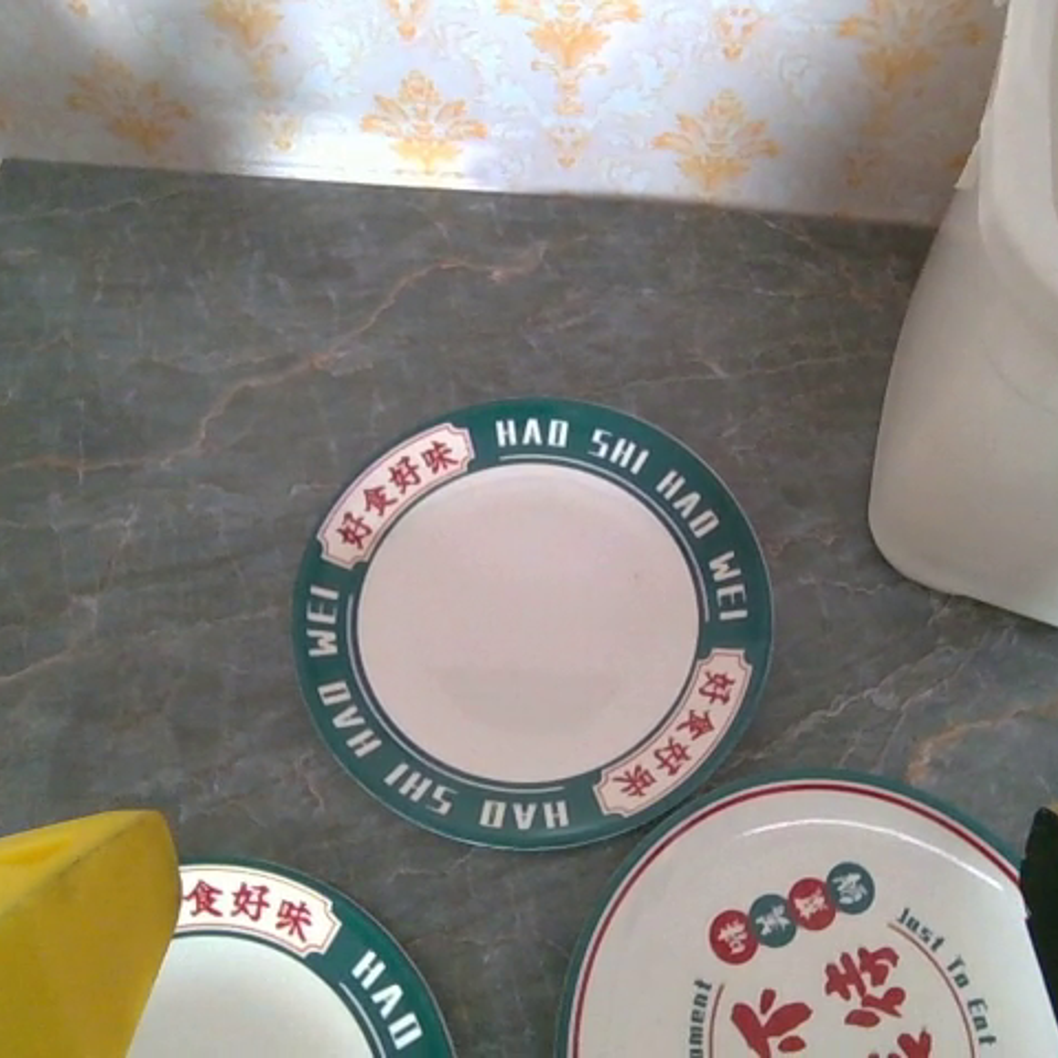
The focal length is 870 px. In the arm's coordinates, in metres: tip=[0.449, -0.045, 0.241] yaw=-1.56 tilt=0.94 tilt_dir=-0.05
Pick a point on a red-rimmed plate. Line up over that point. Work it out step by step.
Red-rimmed plate: at (814, 948)
Where the gripper would land: (549, 940)
Error right in the image: about 0.088 m
Error up in the image: about -0.003 m
Image right, in the arm's axes = (cos(yaw), sin(yaw)) = (cos(-1.56), sin(-1.56)) = (0.011, -1.000)
Image up, in the arm's axes = (-sin(yaw), cos(yaw)) = (1.000, 0.011)
Move = error right * image right + error up * image up = 0.088 * (0.011, -1.000) + (-0.003) * (1.000, 0.011) = (-0.002, -0.088) m
Target = tip + move = (0.449, -0.045) + (-0.002, -0.088) = (0.447, -0.133) m
Length of the move = sqrt((-0.002)^2 + (-0.088)^2) = 0.088 m
Lined up before moving (within 0.02 m)? 0.088 >= 0.02, so no
